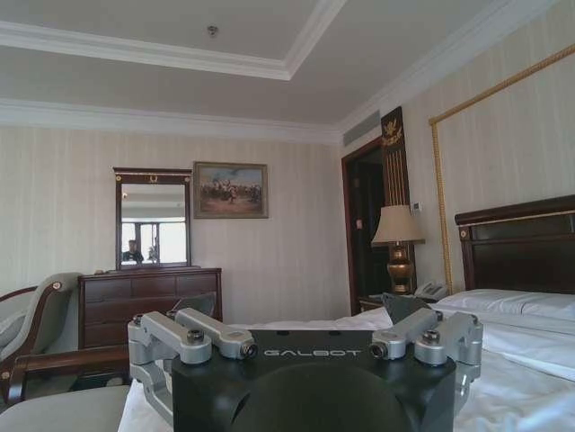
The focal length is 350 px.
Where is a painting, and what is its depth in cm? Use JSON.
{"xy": [230, 191], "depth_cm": 373.7}
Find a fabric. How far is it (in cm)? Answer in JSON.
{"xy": [92, 409], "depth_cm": 120.9}
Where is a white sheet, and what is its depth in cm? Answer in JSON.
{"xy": [527, 396], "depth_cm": 78.3}
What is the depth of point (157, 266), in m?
3.363
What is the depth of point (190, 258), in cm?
346.2
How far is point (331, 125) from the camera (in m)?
4.162
